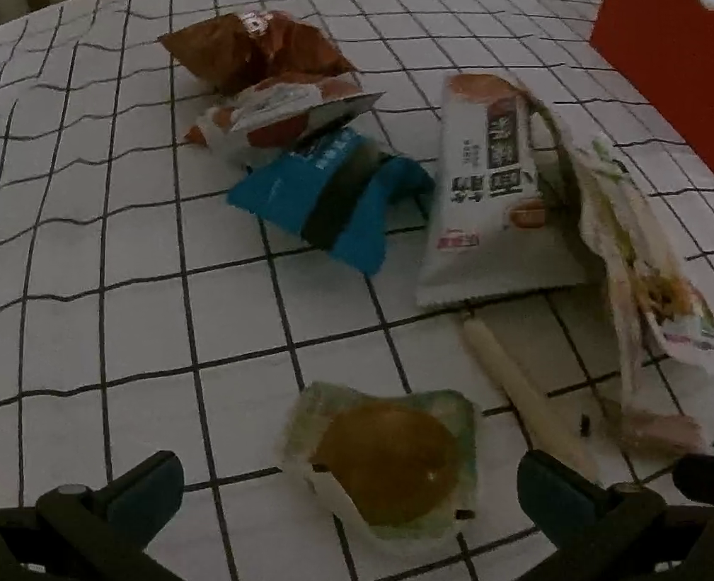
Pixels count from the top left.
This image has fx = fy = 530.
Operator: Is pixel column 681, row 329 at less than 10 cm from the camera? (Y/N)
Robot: N
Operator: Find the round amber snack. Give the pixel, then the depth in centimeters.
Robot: column 386, row 467, 13.8 cm
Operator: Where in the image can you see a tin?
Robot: I don't see a tin.
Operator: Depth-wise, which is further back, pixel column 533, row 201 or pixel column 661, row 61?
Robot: pixel column 661, row 61
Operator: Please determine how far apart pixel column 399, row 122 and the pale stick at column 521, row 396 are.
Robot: 17.5 cm
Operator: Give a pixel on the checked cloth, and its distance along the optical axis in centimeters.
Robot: column 75, row 254, 22.3 cm
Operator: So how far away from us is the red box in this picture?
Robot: 28.6 cm
